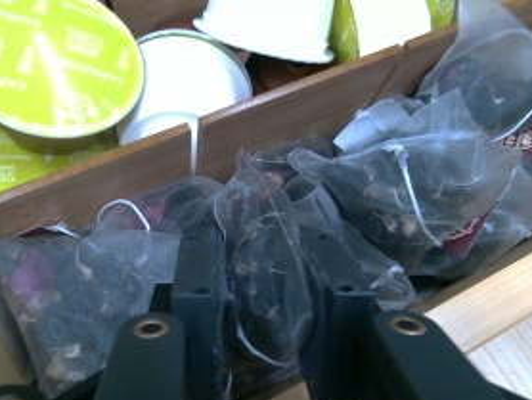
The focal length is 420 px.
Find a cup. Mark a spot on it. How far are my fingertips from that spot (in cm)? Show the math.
Where the fingertips would meet: at (250, 261), depth ≈ 11.2 cm
Cup: at (276, 27), depth ≈ 13.3 cm
Ahead = object depth - fingertip depth = 13.3 - 11.2 = 2.1 cm
Right of the fingertips ≈ 1.0 cm
Down from the fingertips ≈ -7.3 cm
Total distance = √(ahead² + right² + down²) = √(2.1² + 1.0² + (-7.3)²) = 7.7 cm
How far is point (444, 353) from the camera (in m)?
0.060
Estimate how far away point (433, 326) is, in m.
0.066
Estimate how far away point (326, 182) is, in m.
0.114
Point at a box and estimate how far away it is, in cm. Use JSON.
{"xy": [309, 108], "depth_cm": 12.2}
